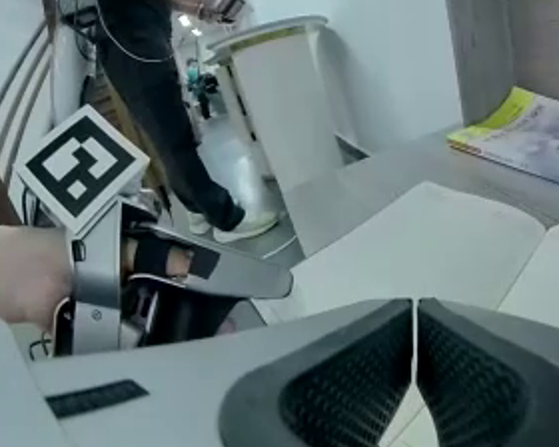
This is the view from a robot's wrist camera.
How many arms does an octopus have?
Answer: An octopus has eight arms.
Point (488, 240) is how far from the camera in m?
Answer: 0.232
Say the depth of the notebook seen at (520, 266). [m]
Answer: 0.193
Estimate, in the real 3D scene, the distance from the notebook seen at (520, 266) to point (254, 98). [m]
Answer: 1.153
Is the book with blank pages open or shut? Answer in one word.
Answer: Open
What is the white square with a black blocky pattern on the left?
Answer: It is a printed visual marker tag, of the kind cameras use for tracking.
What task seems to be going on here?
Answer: Handling a book with hand-held grippers
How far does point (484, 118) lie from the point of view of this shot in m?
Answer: 0.412
